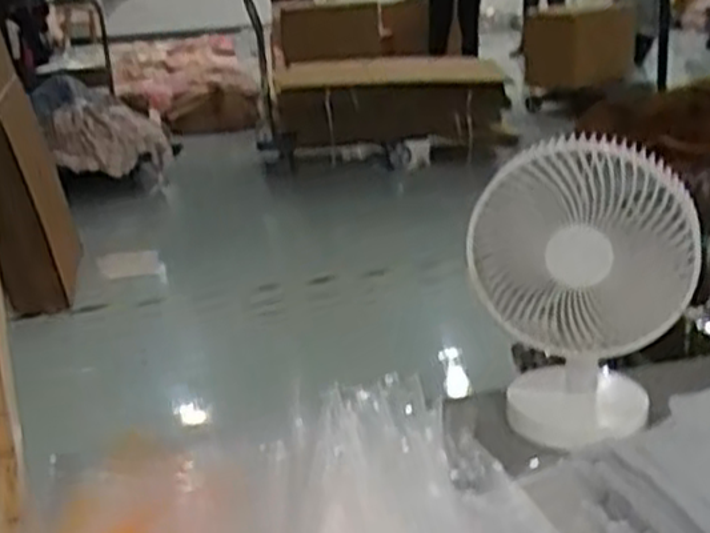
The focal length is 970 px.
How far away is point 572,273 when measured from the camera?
2.655ft

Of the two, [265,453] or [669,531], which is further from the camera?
[265,453]

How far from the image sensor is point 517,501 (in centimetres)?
73.7

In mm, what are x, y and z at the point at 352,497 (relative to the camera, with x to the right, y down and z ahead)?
(-2, 172, 723)

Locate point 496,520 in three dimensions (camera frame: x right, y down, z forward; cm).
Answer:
(10.2, 18.3, 70.4)

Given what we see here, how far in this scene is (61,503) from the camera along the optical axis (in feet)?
2.608

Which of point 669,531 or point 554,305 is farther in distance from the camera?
point 554,305

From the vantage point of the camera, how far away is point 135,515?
75.5 cm

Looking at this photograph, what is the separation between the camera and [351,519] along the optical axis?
703 millimetres

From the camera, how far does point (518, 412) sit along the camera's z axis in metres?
0.917

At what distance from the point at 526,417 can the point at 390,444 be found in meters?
0.194

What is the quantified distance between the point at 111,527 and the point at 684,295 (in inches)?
19.31

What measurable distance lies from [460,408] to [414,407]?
4.46 inches

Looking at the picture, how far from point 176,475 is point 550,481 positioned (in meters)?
0.308

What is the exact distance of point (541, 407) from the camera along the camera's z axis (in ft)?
3.004

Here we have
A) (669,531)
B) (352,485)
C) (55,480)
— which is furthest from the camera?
(55,480)

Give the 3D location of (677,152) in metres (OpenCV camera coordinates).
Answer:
(0.390, -0.138, 1.193)

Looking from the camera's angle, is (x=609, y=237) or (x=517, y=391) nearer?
(x=609, y=237)

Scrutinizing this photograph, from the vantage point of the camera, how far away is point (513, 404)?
0.923 metres

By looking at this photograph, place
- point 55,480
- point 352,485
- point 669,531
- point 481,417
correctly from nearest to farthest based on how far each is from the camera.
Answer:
point 669,531, point 352,485, point 55,480, point 481,417

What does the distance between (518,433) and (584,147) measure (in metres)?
0.278

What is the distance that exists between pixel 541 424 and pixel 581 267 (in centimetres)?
18.2

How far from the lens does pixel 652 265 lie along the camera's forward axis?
78.5 centimetres
